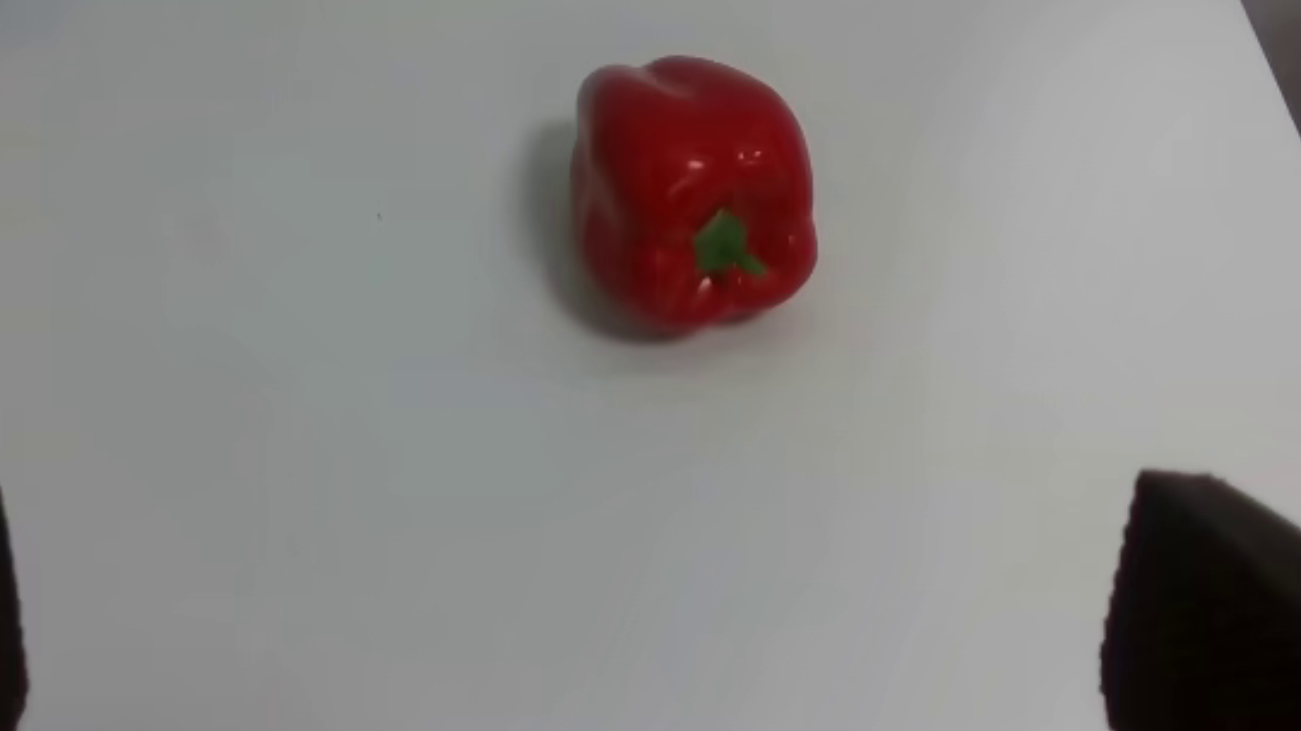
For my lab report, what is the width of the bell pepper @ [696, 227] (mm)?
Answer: 74 mm.
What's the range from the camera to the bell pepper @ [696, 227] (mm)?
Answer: 425 mm.
